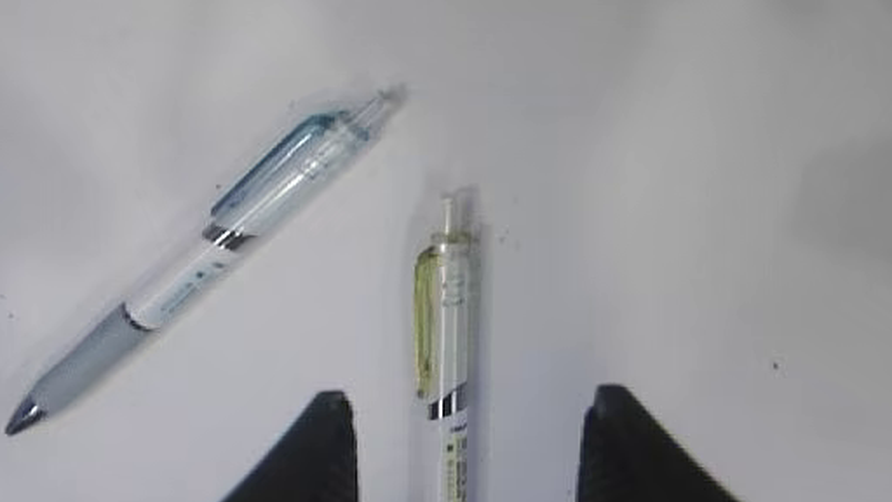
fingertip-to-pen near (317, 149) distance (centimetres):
12
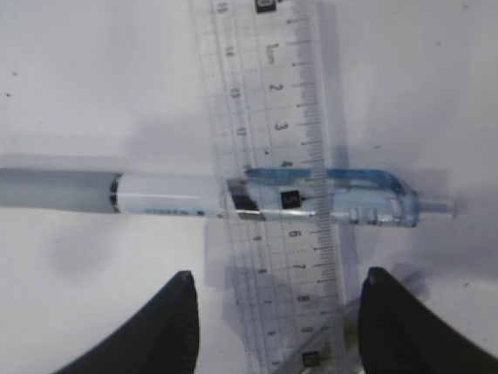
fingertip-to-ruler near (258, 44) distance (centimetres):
7
